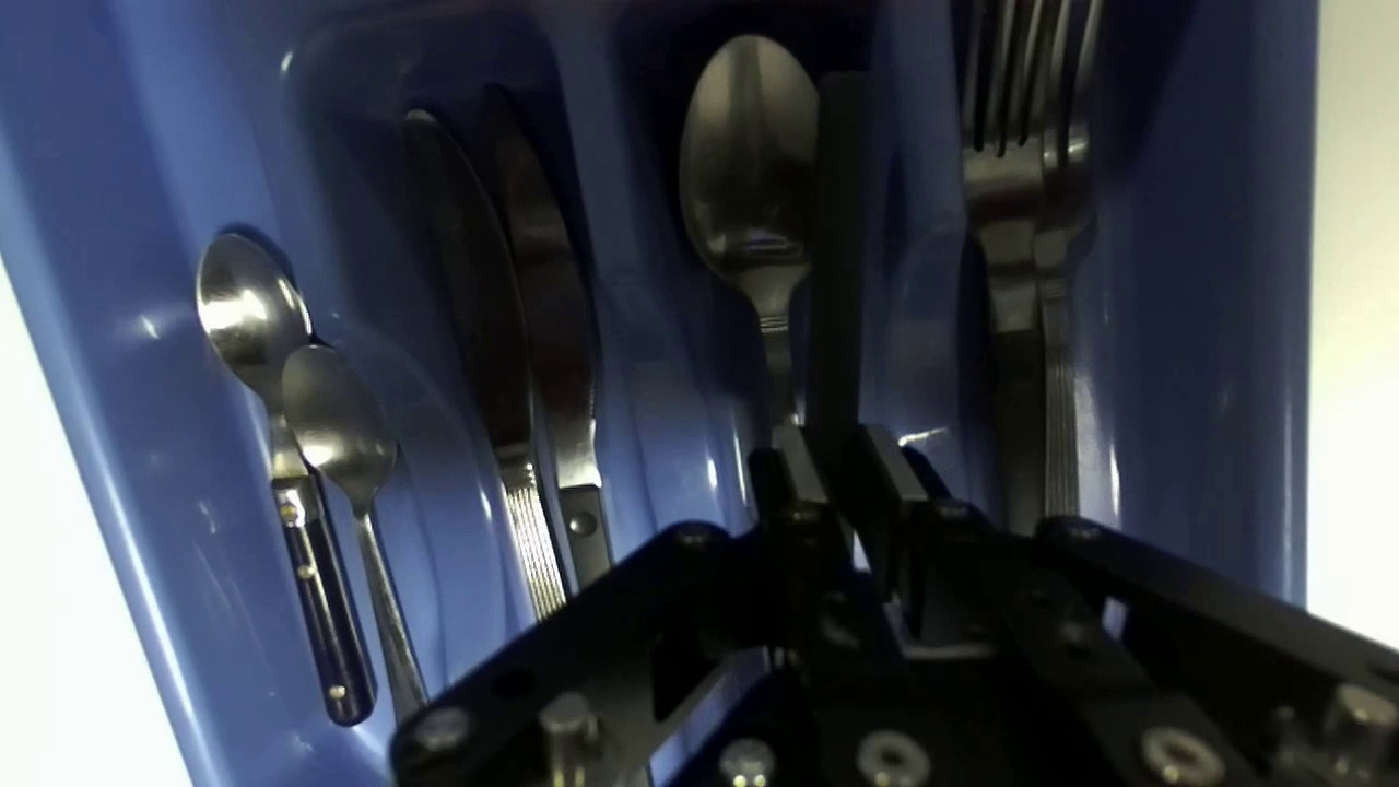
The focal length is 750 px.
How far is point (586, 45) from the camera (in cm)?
15.2
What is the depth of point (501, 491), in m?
0.22
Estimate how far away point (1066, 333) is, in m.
0.19
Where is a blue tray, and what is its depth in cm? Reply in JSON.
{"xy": [201, 113], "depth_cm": 20.2}
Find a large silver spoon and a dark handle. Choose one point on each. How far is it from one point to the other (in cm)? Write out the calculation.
Large silver spoon: pixel (255, 318), depth: about 20.7 cm
Dark handle: pixel (313, 550), depth: about 22.2 cm
Difference in the image plane: about 6.8 cm
Depth difference = 22.2 - 20.7 = 1.5 cm
Distance = sqrt(difference in the image plane^2 + depth difference^2) = sqrt(6.8^2 + 1.5^2) = 7.0 cm
